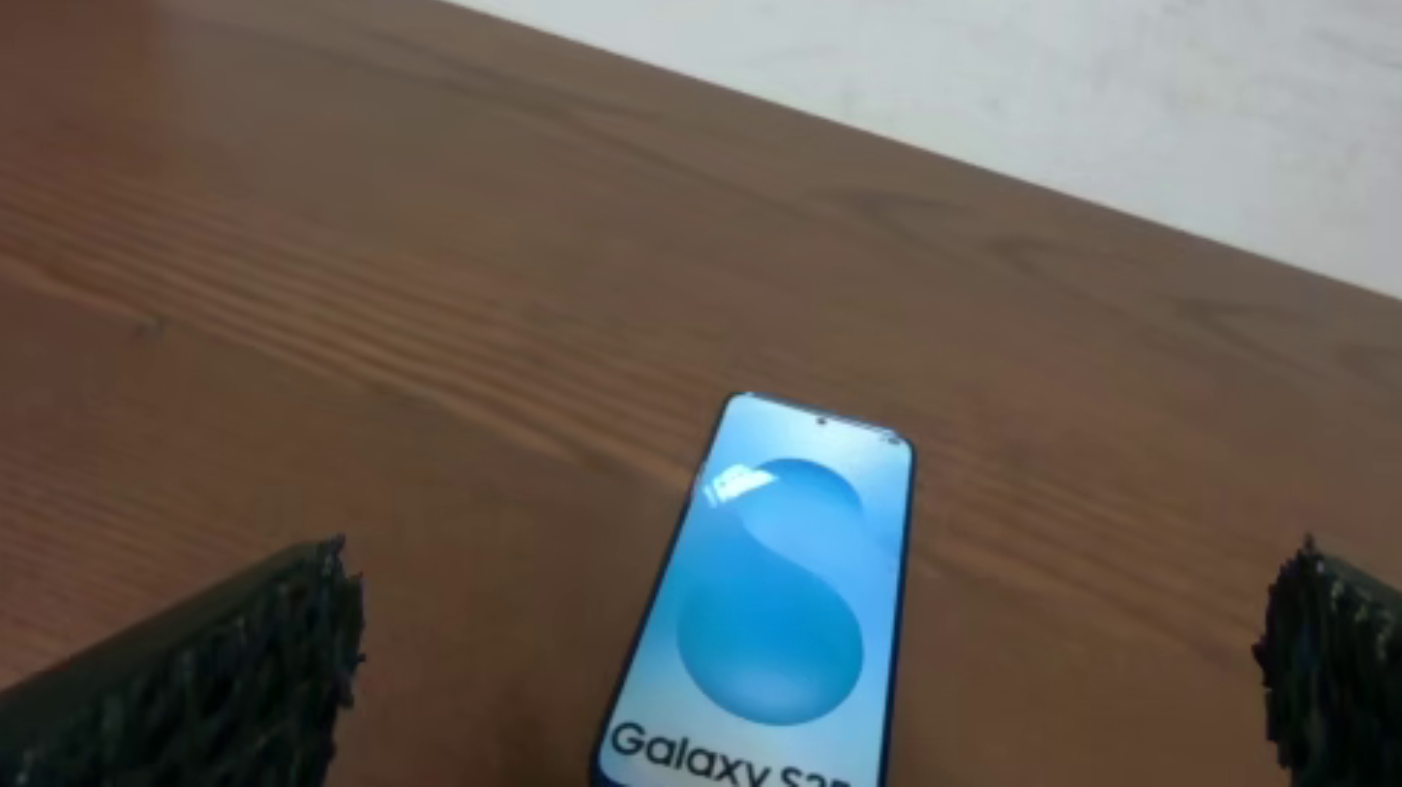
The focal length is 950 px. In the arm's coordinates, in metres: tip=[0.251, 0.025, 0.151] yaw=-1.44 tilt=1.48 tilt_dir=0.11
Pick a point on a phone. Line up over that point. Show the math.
Phone: at (759, 681)
Going straight down, the gripper lands: below the picture
Offset right in the picture ≈ 0.024 m
Offset up in the picture ≈ 0.099 m
Picture right, in the arm's axes = (cos(yaw), sin(yaw)) = (cos(-1.44), sin(-1.44)) = (0.130, -0.991)
Picture up, in the arm's axes = (-sin(yaw), cos(yaw)) = (0.991, 0.130)
Move = offset right × picture right + offset up × picture up = 0.024 × (0.130, -0.991) + 0.099 × (0.991, 0.130) = (0.101, -0.011) m
Target = tip + move = (0.251, 0.025) + (0.101, -0.011) = (0.352, 0.014) m
Distance to move = √(0.101² + (-0.011)²) = 0.102 m
Lined up to begin with (within 0.02 m)? 0.102 ≥ 0.02, so no
